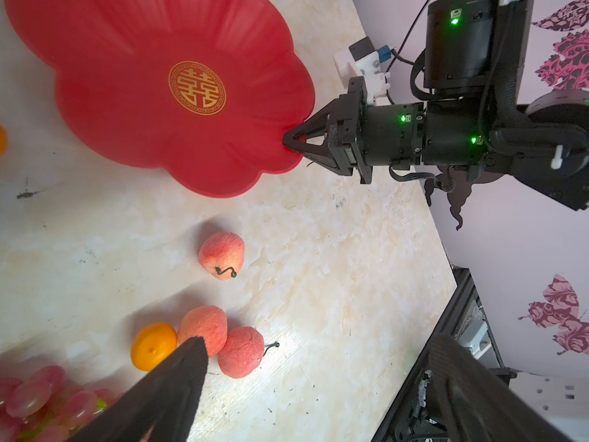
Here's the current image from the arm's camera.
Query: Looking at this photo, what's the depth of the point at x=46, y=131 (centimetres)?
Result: roughly 21.3 centimetres
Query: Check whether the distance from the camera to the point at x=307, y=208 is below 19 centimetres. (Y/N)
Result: N
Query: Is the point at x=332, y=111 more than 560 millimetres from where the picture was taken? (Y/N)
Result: N
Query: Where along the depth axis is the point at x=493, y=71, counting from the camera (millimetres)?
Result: roughly 169 millimetres
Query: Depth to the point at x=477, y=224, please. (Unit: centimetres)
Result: roughly 54.2 centimetres
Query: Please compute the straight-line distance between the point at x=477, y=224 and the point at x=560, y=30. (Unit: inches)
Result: roughly 13.9 inches
